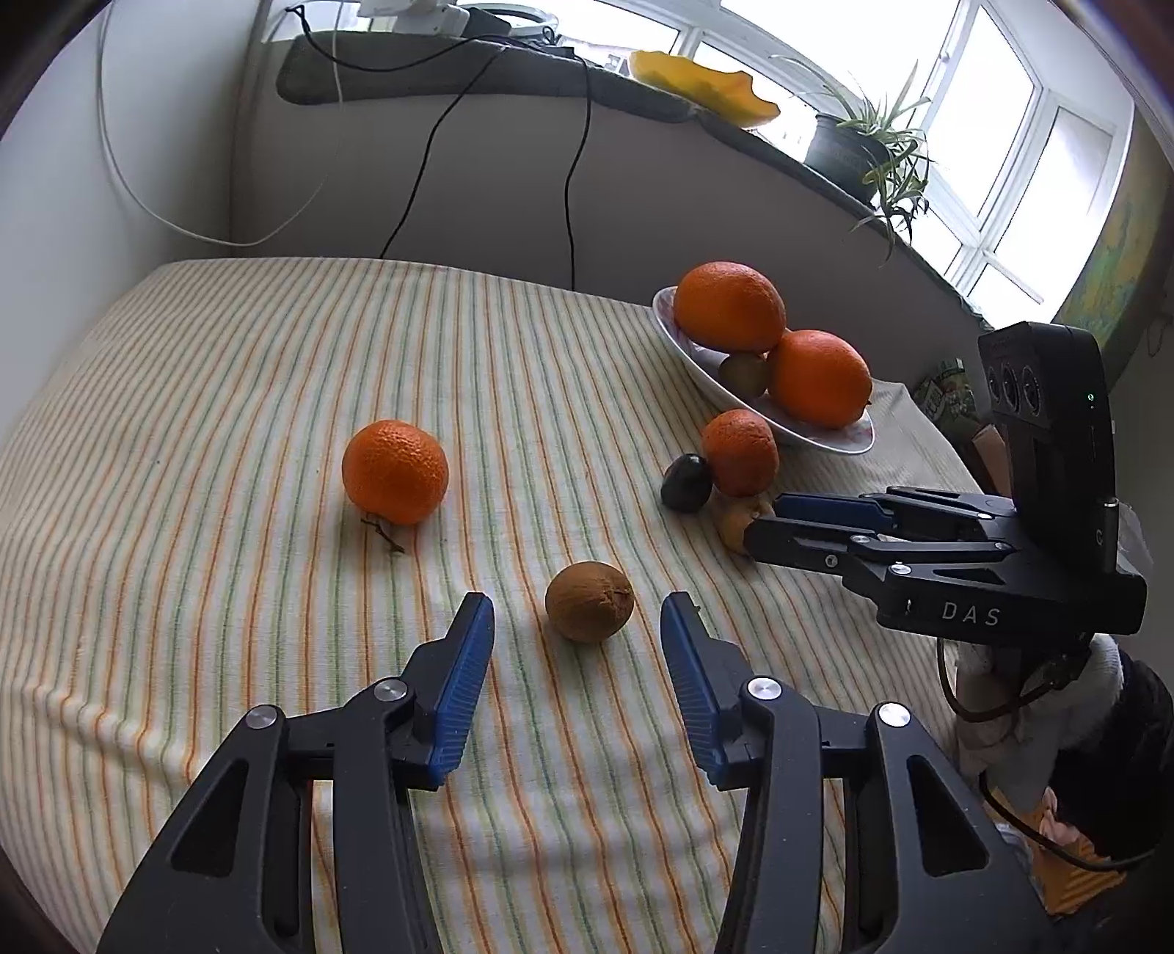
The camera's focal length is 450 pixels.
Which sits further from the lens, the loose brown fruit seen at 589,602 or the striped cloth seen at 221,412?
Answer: striped cloth
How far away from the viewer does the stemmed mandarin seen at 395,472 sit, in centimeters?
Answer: 13.0
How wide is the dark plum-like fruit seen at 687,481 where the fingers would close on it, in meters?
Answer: 0.022
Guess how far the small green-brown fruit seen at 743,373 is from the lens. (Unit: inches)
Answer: 10.2
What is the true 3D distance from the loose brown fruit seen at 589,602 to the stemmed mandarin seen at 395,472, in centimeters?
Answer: 7.0
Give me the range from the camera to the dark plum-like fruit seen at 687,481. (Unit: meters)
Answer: 0.186
